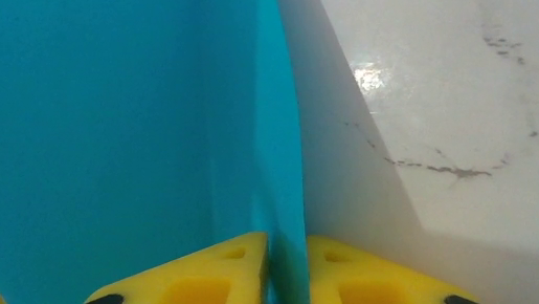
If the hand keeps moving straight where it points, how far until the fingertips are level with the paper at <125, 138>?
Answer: 1.3 centimeters
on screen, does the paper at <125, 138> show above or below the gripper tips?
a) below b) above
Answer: b)
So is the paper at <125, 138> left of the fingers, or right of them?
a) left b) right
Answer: a)
